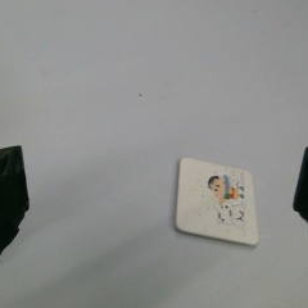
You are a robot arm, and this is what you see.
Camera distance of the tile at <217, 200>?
Seen from the camera, the tile at <217, 200> lies at a depth of 0.192 m.
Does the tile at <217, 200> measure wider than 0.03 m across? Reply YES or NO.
YES
